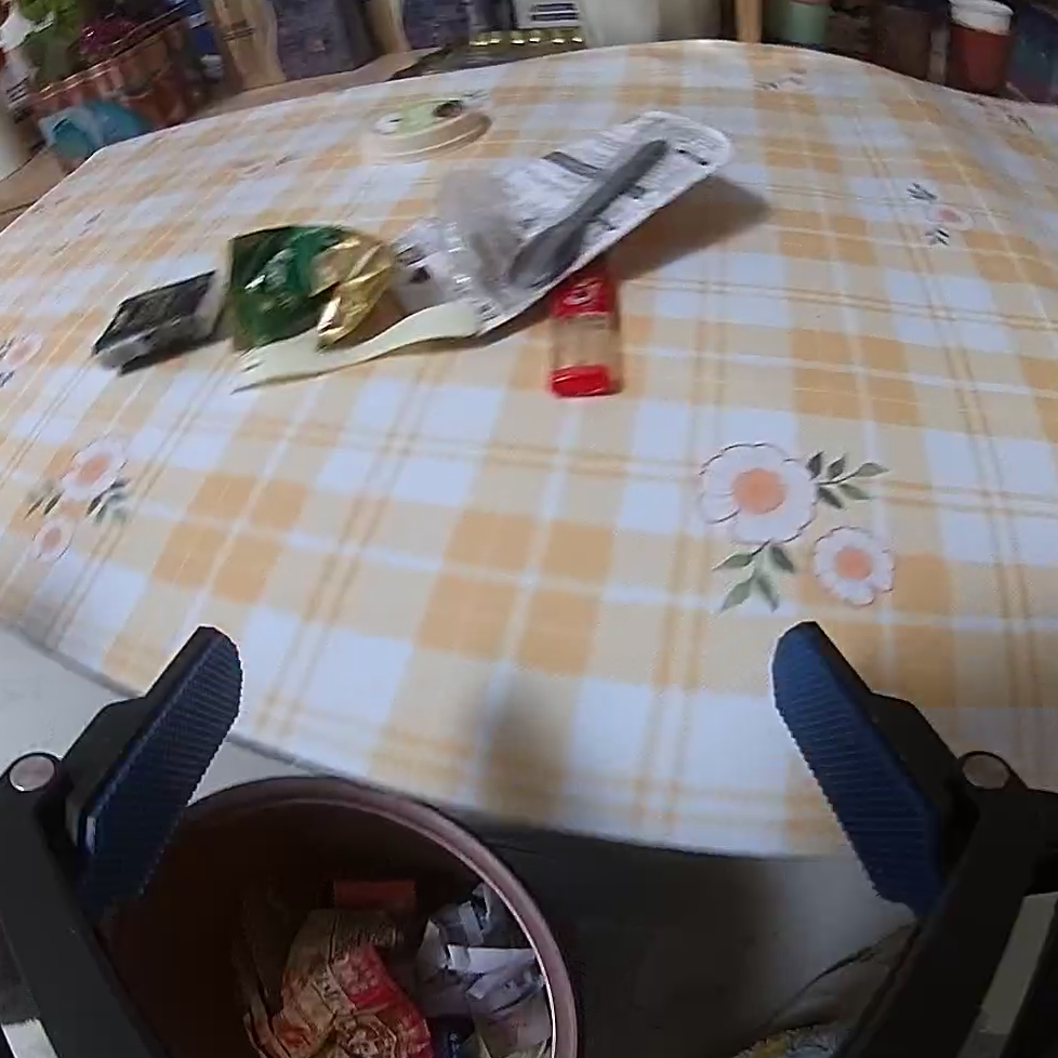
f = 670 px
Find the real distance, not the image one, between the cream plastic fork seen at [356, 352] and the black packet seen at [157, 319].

Around 11 centimeters

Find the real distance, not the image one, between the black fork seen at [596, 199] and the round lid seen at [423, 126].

Around 20 centimeters

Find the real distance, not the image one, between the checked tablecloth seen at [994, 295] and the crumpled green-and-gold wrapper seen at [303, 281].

Around 32 centimeters

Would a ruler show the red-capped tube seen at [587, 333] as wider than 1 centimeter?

Yes

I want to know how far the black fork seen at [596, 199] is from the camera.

Around 28 centimeters

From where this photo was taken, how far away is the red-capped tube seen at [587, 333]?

Around 25 centimeters

